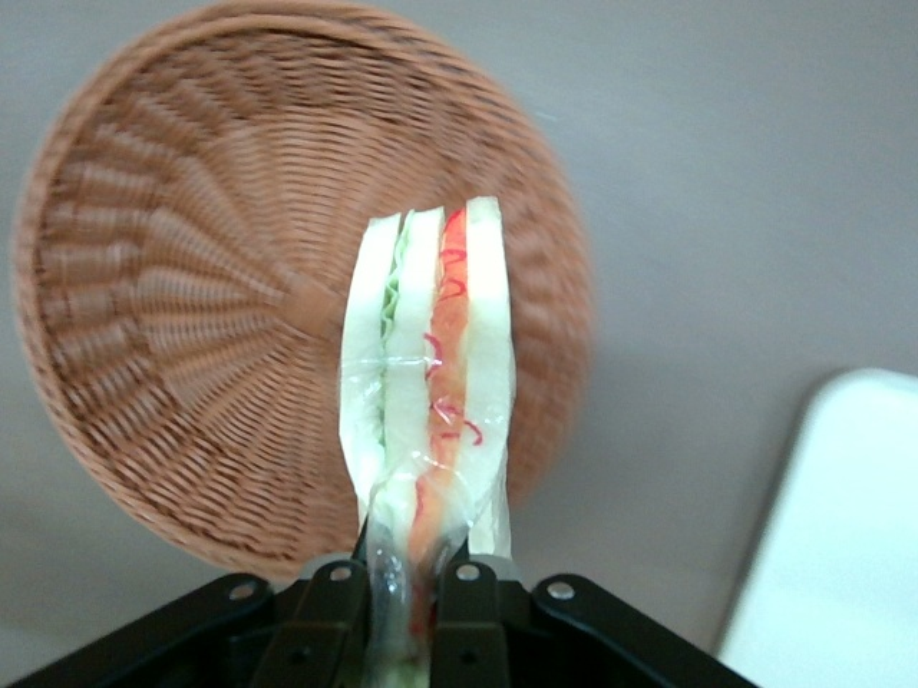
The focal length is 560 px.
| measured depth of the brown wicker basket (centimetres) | 31.4 |
